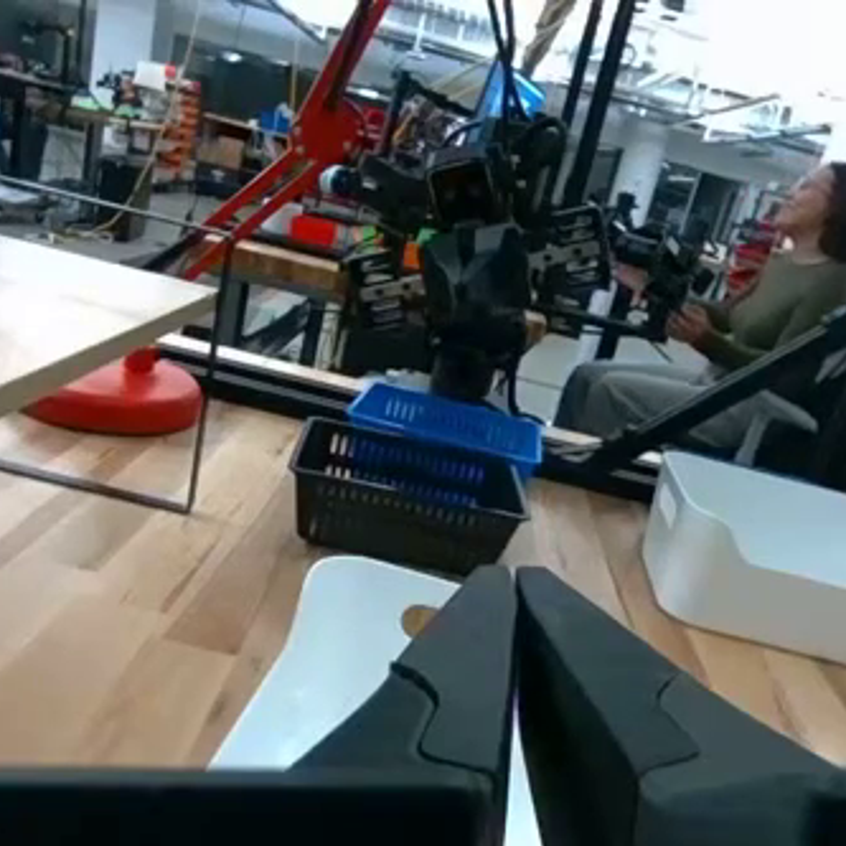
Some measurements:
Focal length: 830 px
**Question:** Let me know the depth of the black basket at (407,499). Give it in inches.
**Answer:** 20.9 inches

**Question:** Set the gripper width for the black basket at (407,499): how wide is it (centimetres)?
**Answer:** 14.8 centimetres

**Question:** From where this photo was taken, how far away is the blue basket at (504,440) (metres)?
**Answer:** 0.686 metres

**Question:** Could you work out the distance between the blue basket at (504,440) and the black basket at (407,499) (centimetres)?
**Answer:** 17.5 centimetres

